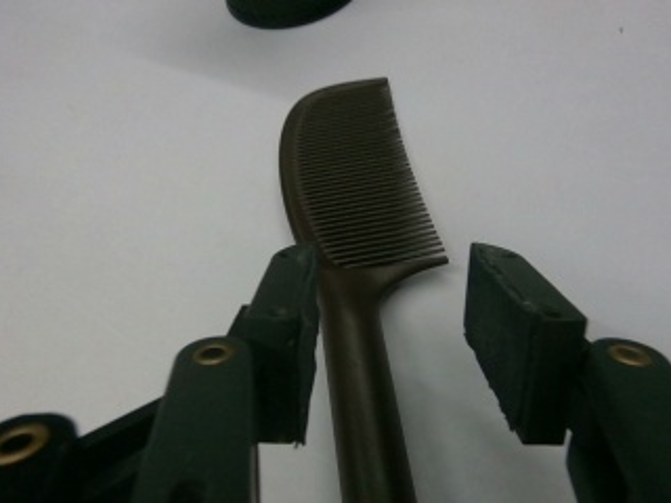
<question>please estimate depth for the point at (330, 483)</question>
<answer>~13 centimetres.</answer>
<question>The point at (282, 89) from the point at (237, 175), distance?</question>
<answer>~5 centimetres.</answer>
<question>how about the point at (282, 237), is it farther than 42 centimetres from the camera
Return a boolean.</question>
<answer>False</answer>
<question>How far are the point at (292, 158) and the point at (330, 483) from each other?</question>
<answer>~12 centimetres.</answer>
<question>Compute the depth of the point at (120, 294) in camera coordinates.</question>
<answer>~18 centimetres.</answer>
<question>Is the point at (237, 175) farther from the camera than the point at (225, 72), or is it the other way around?</question>
<answer>The point at (225, 72).</answer>
